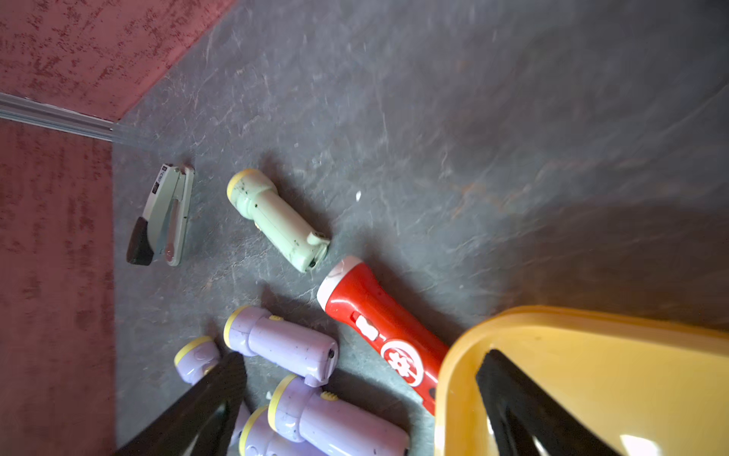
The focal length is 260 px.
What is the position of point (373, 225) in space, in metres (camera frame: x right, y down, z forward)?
(0.012, 0.001, 0.227)

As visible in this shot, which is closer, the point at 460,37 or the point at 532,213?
the point at 532,213

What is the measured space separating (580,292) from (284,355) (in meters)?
0.23

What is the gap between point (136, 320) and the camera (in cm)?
50.3

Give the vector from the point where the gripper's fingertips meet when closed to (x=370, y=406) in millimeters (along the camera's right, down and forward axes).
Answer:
(8, 99, 129)

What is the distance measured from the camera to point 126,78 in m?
0.50

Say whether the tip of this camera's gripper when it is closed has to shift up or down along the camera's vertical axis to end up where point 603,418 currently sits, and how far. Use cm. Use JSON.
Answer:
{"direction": "down", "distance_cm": 5.1}

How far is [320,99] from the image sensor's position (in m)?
0.26

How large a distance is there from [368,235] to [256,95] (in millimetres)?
225

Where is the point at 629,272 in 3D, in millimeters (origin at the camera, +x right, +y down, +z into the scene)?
(149, 25, 142)

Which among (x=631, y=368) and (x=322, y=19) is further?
(x=322, y=19)

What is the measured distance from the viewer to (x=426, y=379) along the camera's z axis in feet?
0.55

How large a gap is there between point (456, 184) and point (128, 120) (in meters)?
0.70

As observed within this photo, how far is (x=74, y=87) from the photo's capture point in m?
0.51

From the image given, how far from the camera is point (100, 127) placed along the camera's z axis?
2.027ft

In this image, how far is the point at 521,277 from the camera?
0.17 m

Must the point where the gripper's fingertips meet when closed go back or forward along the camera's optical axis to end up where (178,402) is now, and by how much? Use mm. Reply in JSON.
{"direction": "back", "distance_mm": 25}

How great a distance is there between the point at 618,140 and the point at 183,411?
0.23 m

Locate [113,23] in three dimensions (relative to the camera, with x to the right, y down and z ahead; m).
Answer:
(-0.374, -0.282, 0.386)

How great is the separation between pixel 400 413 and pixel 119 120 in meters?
0.85

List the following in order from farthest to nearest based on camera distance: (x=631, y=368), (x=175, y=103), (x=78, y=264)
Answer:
(x=78, y=264) → (x=175, y=103) → (x=631, y=368)

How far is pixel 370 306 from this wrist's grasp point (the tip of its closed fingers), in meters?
0.09

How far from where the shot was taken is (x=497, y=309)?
17.6 centimetres

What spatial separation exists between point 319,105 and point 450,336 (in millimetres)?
233

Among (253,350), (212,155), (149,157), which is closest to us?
(253,350)

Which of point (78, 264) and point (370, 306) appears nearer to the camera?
point (370, 306)

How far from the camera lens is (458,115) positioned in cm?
19.1
